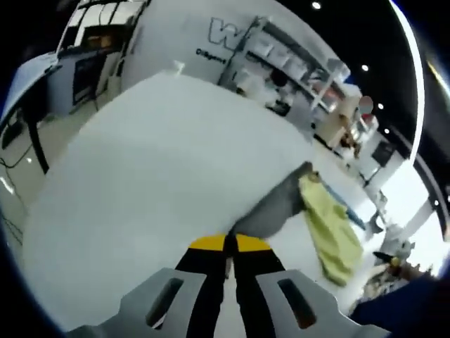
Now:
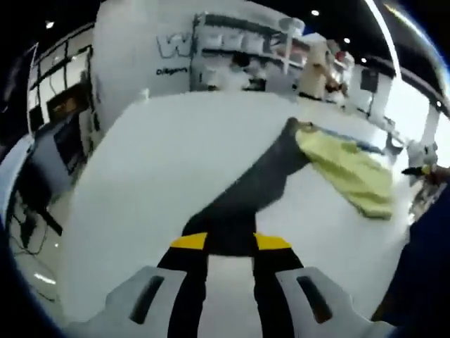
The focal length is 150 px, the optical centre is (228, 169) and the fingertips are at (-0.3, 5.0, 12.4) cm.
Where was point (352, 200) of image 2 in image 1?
[321, 258]
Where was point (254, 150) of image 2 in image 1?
[266, 178]
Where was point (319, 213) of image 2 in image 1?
[294, 258]
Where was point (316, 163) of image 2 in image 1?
[308, 212]
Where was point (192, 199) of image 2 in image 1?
[196, 201]
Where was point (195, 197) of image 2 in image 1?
[201, 201]
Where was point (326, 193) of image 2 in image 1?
[305, 243]
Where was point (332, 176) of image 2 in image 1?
[315, 230]
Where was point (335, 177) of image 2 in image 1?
[317, 231]
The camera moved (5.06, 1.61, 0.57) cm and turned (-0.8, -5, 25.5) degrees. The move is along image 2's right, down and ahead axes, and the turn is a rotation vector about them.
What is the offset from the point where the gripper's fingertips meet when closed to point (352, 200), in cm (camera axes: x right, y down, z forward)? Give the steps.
Match in image 1: (321, 258)
Lens distortion: too large to triangulate
Estimated depth ≈ 20.5 cm
Right of the camera ≈ 23.4 cm
Down from the camera ≈ 5.8 cm
From the fingertips = (right, down, depth) − fingertips = (23.4, 5.8, 20.5) − (-0.3, 5.0, 12.4) = (23.7, 0.8, 8.1) cm
Between the fingers? no
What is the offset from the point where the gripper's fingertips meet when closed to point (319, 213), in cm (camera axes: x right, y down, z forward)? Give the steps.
Match in image 1: (294, 258)
Lens distortion: too large to triangulate
Estimated depth ≈ 19.4 cm
Right of the camera ≈ 14.1 cm
Down from the camera ≈ 6.7 cm
From the fingertips = (right, down, depth) − fingertips = (14.1, 6.7, 19.4) − (-0.3, 5.0, 12.4) = (14.4, 1.7, 7.0) cm
Between the fingers? no
